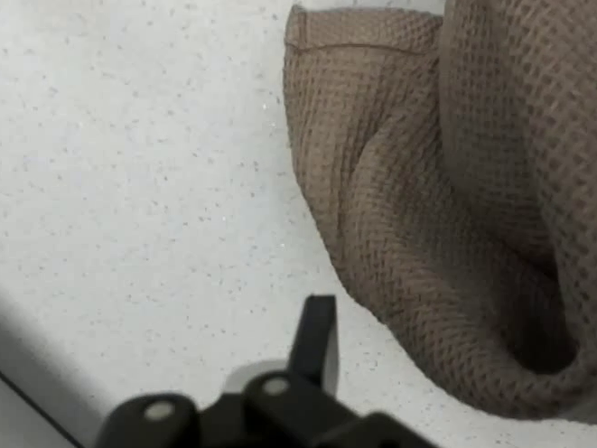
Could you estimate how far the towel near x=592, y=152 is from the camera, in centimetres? approximately 17.1 centimetres
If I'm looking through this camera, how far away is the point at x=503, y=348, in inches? approximately 8.1 inches
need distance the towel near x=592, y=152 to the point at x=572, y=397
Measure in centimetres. approximately 6.9 centimetres
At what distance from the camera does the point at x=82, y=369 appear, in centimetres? approximately 50.7 centimetres
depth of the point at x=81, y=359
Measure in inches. approximately 19.7 inches
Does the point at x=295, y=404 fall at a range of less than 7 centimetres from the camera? no
